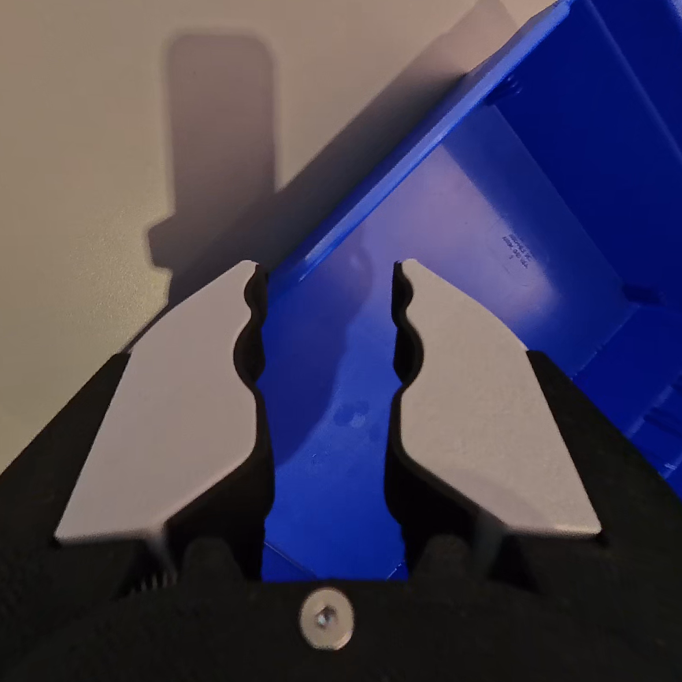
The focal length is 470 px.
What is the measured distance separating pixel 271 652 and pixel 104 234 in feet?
0.682

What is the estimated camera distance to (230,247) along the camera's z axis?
22.8 cm

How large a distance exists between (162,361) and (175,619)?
0.166ft

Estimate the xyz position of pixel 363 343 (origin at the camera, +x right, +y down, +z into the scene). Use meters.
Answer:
(0.012, -0.001, 0.259)

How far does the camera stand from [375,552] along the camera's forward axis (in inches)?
11.87

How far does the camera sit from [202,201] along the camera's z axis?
0.219 meters

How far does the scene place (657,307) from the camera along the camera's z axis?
0.945 ft

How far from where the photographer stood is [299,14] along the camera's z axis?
20.6 centimetres

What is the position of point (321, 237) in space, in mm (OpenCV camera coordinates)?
(-6, -33, 140)

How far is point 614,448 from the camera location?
0.077 m

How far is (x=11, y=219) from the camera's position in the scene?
0.656 ft

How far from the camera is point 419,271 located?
12.2 centimetres

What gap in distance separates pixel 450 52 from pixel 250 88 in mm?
107

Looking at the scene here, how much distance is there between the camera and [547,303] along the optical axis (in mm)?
283

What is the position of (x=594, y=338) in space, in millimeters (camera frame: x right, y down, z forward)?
(160, -5, 299)
